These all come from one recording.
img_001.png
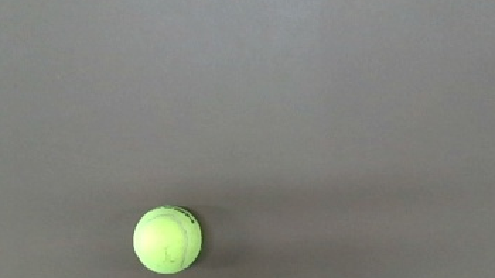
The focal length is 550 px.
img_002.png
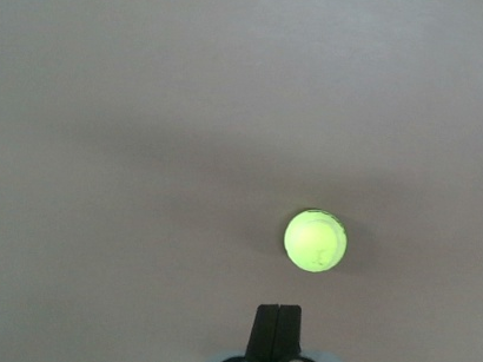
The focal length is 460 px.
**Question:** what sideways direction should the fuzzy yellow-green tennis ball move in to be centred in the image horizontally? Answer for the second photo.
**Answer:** Left

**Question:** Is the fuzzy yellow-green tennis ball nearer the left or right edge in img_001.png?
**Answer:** Left

